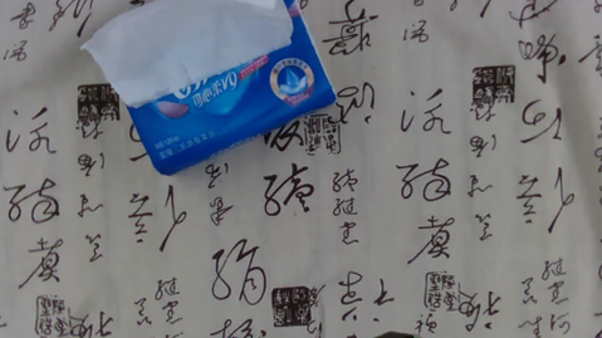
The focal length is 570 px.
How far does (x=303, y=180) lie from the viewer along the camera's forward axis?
17.29 inches

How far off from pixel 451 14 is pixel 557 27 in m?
0.081

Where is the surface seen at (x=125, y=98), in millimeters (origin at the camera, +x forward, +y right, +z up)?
(389, -118, 47)

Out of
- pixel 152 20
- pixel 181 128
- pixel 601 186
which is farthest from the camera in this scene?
pixel 601 186

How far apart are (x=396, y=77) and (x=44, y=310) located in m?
0.325

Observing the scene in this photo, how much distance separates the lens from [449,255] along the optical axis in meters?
0.434

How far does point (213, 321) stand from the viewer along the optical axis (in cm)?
43.7

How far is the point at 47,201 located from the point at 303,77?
0.219m

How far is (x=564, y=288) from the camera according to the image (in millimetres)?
432

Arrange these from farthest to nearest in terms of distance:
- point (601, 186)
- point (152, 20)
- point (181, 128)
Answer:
point (601, 186), point (181, 128), point (152, 20)

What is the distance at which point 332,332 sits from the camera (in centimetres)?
43.3

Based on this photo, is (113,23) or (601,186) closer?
(113,23)

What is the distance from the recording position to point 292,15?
39.6cm

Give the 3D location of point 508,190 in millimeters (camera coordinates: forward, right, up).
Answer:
(436, 161, -17)

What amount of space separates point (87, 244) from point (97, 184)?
0.154ft

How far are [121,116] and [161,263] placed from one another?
117 mm

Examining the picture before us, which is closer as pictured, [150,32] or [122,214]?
[150,32]

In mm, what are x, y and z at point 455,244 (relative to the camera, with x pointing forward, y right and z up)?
(434, 120, -58)

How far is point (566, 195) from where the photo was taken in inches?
17.10

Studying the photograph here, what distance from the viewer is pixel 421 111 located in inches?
17.30

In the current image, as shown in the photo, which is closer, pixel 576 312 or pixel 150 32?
pixel 150 32

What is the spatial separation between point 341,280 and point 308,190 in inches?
2.94

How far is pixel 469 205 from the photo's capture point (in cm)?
43.6
